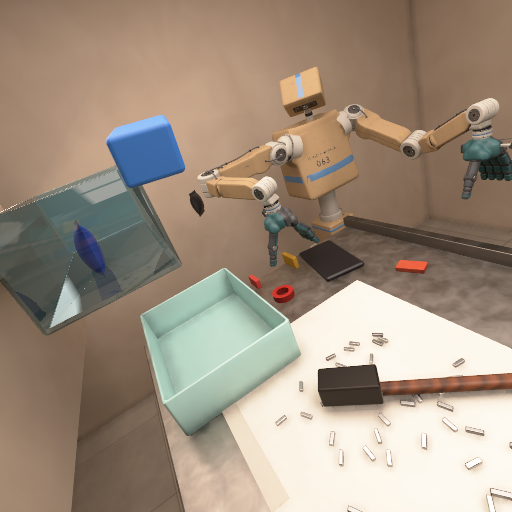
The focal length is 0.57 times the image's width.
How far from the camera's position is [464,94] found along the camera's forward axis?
2211mm

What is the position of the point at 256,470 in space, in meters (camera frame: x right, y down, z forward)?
(0.001, 0.435, 0.613)

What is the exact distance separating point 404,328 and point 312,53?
1.95 meters

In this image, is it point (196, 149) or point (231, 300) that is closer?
point (231, 300)

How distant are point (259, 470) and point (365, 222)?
3.423 feet

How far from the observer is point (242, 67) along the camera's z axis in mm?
1833

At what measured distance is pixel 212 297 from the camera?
1.20 meters

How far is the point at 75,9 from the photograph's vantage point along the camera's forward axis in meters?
1.43

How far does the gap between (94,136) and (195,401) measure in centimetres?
148.6

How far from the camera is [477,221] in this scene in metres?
2.58

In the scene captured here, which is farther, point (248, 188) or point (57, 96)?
point (57, 96)

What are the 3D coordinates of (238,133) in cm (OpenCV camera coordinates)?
(-11.1, -78.0, 192.5)

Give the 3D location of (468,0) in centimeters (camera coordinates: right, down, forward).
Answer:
(136.5, -164.1, 194.2)

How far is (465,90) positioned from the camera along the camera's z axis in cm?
219.4

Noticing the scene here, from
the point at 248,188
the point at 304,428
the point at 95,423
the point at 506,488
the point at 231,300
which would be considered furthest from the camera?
the point at 95,423

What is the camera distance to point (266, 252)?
224.7 cm

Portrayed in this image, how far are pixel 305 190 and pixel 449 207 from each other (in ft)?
6.37

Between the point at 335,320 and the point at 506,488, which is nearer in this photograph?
the point at 506,488

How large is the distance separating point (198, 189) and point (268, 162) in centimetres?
65.8

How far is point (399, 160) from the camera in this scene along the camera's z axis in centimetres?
260.4

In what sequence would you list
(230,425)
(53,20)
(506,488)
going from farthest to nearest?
(53,20) → (230,425) → (506,488)

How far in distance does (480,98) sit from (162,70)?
215.7 cm

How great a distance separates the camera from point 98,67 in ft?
5.00
